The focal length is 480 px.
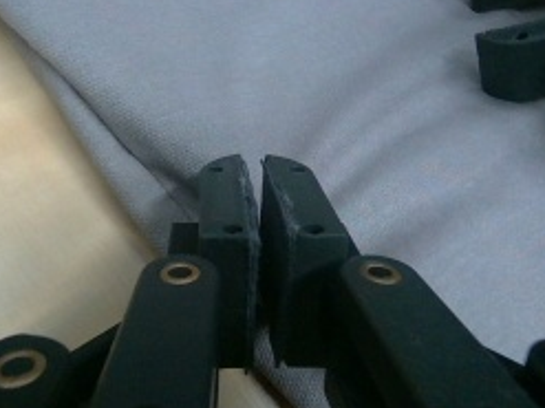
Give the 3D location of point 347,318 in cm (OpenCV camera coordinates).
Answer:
(1.0, 1.6, 7.0)

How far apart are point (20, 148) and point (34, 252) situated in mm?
27

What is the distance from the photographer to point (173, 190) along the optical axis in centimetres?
10.0

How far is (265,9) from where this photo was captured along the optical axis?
14.8 centimetres

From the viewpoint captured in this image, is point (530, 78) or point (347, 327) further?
point (530, 78)

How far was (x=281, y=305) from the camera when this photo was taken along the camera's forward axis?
0.080 meters

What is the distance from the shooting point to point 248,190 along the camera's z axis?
0.092 metres

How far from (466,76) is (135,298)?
0.426ft

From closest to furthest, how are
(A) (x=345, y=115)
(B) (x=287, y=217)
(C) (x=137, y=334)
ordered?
(C) (x=137, y=334), (B) (x=287, y=217), (A) (x=345, y=115)

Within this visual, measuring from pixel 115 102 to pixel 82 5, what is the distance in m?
0.041

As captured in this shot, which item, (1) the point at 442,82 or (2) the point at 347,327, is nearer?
(2) the point at 347,327

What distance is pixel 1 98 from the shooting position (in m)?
0.107

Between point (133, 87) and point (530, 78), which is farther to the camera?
point (530, 78)

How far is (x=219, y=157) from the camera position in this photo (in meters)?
0.107

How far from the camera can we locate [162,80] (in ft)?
0.383

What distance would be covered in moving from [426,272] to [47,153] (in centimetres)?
8.6

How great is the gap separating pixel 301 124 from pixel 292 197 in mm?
42

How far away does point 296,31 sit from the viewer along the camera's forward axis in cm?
14.6

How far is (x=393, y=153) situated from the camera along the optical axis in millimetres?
124

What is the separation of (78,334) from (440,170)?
0.304 ft

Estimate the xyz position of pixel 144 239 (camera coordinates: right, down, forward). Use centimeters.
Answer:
(-2.6, 0.7, 9.6)

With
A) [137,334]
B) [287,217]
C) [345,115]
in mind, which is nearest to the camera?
[137,334]

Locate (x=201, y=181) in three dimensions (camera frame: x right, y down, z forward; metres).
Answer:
(-0.013, -0.004, 0.089)
